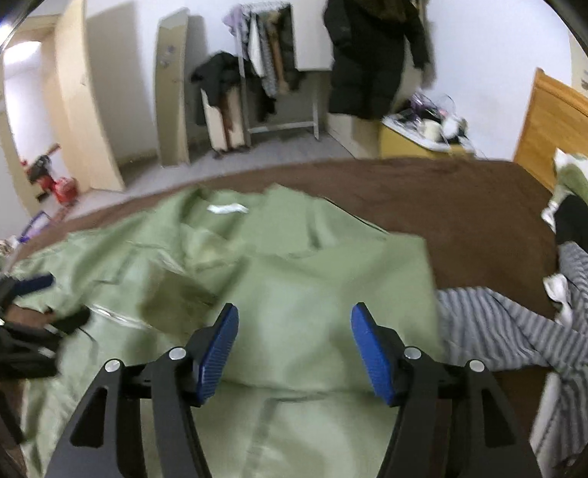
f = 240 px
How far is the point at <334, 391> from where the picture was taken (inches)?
about 6.7 in
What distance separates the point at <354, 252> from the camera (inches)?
about 10.6 in
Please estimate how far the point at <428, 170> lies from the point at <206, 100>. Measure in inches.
about 61.0 in
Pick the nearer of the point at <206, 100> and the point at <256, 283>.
the point at <256, 283>
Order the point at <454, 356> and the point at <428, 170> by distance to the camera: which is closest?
the point at <454, 356>
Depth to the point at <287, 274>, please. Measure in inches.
about 10.7 in
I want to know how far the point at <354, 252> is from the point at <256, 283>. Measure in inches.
about 4.8 in
